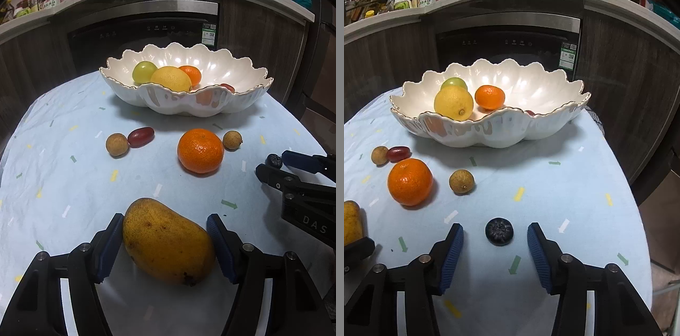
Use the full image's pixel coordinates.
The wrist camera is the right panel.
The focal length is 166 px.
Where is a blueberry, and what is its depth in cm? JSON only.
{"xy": [499, 230], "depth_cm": 11.8}
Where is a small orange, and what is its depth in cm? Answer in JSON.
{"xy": [489, 97], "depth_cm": 21.5}
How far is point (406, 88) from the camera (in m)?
0.209
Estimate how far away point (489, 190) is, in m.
0.154
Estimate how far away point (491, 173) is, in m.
0.168
